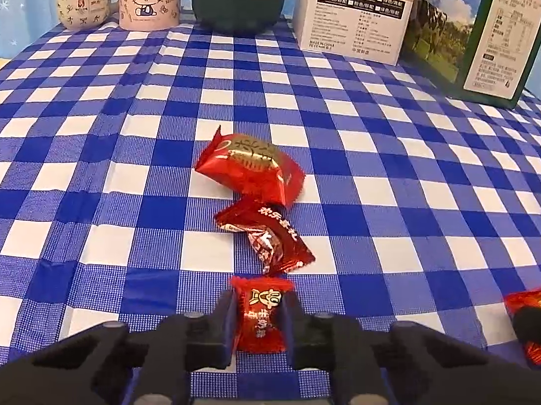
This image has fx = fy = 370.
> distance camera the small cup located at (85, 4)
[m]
Its depth is about 0.399 m.
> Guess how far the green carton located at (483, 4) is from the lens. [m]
It's 0.302 m away.
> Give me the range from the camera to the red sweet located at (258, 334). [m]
The depth is 0.147 m.
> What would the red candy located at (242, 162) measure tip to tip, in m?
0.065 m or so.
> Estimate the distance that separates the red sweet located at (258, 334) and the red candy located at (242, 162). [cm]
Just about 10.1 cm.
